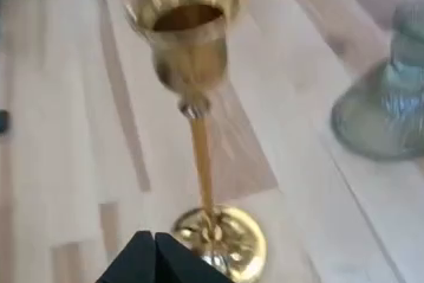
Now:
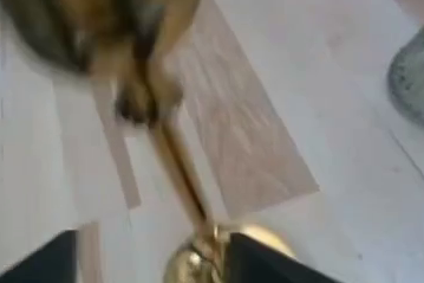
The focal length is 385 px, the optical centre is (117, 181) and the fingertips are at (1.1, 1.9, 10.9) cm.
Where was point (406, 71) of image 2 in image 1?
[342, 113]
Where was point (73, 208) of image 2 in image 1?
[98, 190]
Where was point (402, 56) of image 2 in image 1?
[341, 102]
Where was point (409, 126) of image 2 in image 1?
[342, 149]
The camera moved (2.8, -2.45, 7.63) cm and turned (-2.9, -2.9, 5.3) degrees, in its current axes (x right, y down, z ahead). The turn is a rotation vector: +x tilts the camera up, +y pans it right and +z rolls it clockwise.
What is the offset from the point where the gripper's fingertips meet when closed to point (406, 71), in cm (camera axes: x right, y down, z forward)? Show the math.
Same point in image 1: (342, 113)
Lens distortion: small
With the camera's turn undone = (342, 113) rotated by (2.9, 2.9, -5.3) degrees = (363, 68)
Parallax in x = 363 − 406 = -43 px
Pixels from centre = 363 − 117 = 246 px
Depth = (focal length × move right − pixels from centre × move ahead) ÷ parallax = (385 × 2.8 − 246 × 7.63) ÷ (-43) = (1078 − 1876.98) ÷ (-43) = -798.98 ÷ (-43) = 18.6 cm
Right of the camera ≈ 14.2 cm
Down from the camera ≈ -5.4 cm
From the fingertips = (right, down, depth) − fingertips = (14.2, -5.4, 18.6) − (1.1, 1.9, 10.9) = (13.1, -7.3, 7.7) cm
Between the fingers? no
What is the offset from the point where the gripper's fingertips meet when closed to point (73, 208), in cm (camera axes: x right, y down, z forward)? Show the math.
Same point in image 1: (98, 190)
Lens distortion: small
With the camera's turn undone = (98, 190) rotated by (2.9, 2.9, -5.3) degrees = (117, 171)
Parallax in x = 117 − 73 = 44 px
Pixels from centre = 117 − 117 = 0 px
Depth = (focal length × move right − pixels from centre × move ahead) ÷ parallax = (385 × 2.8 − 0 × 7.63) ÷ 44 = (1078 − 0) ÷ 44 = 1078 ÷ 44 = 24.5 cm
Right of the camera = (x − centre x) × depth ÷ focal length = (73 − 117) × 24.5 ÷ 385 = -2.8 cm
Down from the camera = (y − centre y) × depth ÷ focal length = (208 − 181) × 24.5 ÷ 385 = 1.7 cm
From the fingertips = (right, down, depth) − fingertips = (-2.8, 1.7, 24.5) − (1.1, 1.9, 10.9) = (-3.9, -0.2, 13.6) cm
Between the fingers? no
